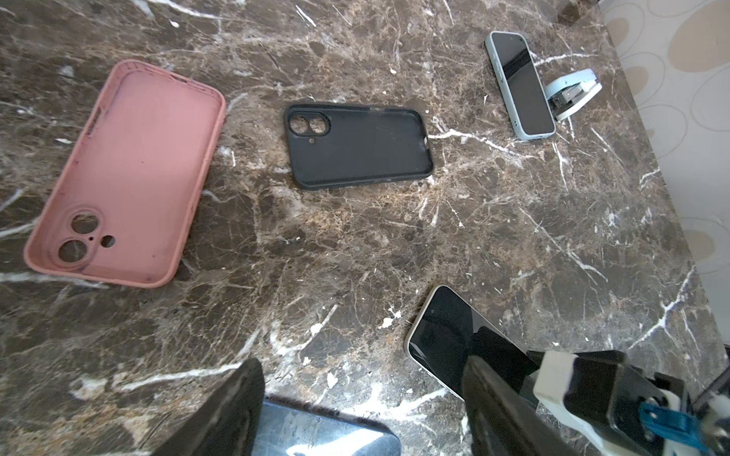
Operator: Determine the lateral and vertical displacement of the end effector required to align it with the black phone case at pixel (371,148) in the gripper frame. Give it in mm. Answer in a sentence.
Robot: The alignment correction needed for the black phone case at pixel (371,148) in the gripper's own frame is 13 millimetres right and 39 millimetres up.
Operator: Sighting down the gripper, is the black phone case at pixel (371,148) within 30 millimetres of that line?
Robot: Nope
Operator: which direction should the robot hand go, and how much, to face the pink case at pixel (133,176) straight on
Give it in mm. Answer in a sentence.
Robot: Pointing the fingers straight at the pink case at pixel (133,176) calls for a shift of 160 millimetres left and 37 millimetres up.
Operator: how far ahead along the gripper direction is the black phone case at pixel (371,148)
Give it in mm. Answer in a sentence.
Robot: Projected onto the approach axis, the distance from the fingertips to the black phone case at pixel (371,148) comes to 201 millimetres.
